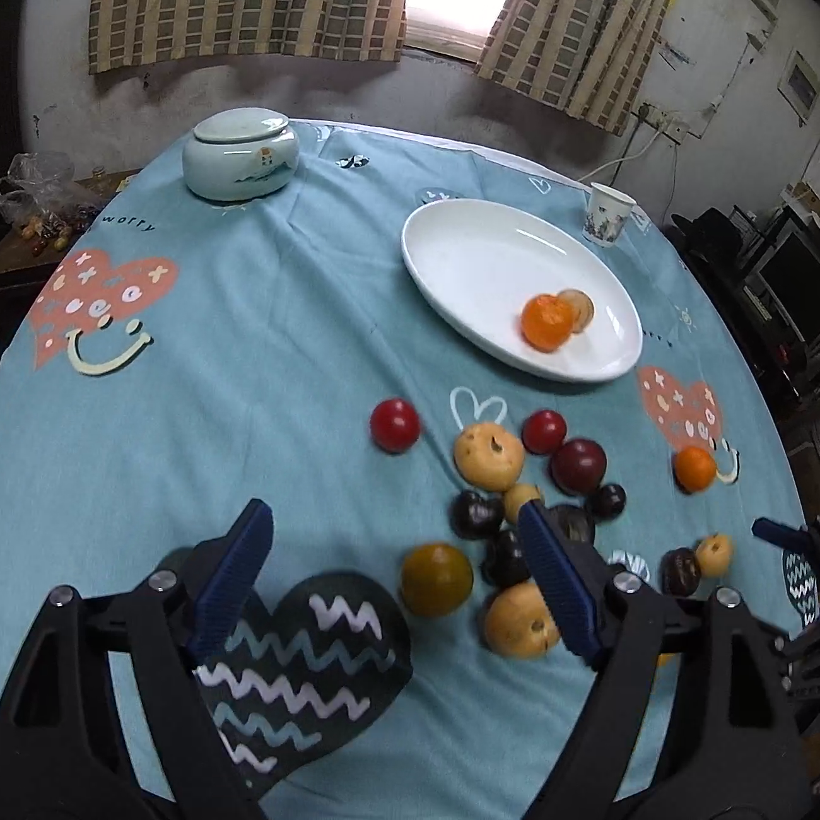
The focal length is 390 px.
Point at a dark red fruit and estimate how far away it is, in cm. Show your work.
Location: (545, 428)
Edge pixels: (544, 409), (544, 454)
Apparent size = 454 - 409 = 45 px
True size: about 3.1 cm
Depth = focal length * true size / apparent size = 390 * 3.1 / 45 = 26.9 cm
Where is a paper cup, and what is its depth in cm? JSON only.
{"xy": [609, 209], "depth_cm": 43.1}
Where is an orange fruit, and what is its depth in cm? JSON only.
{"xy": [549, 317], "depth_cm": 29.0}
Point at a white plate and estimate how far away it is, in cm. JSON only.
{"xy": [475, 257], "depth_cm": 37.1}
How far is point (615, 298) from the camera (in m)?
0.365
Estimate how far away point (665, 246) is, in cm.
53.4
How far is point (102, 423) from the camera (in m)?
0.200
